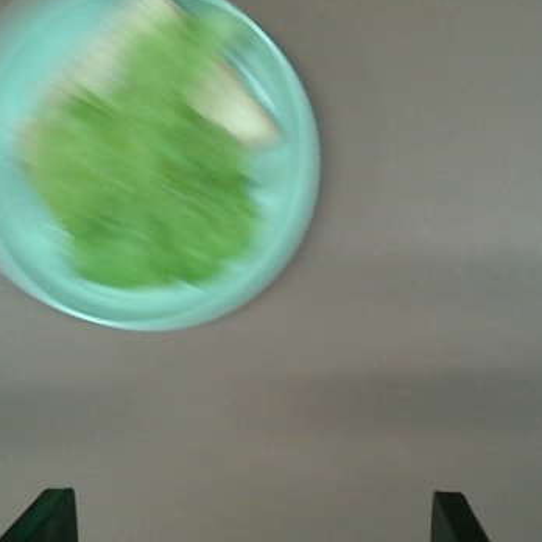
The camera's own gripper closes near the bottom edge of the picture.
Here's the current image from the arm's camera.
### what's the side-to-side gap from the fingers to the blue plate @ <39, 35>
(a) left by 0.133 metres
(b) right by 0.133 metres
a

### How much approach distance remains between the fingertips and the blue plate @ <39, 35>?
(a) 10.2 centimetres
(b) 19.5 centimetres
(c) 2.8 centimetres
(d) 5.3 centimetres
b

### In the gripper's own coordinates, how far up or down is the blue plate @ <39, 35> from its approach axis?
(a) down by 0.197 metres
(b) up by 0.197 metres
b

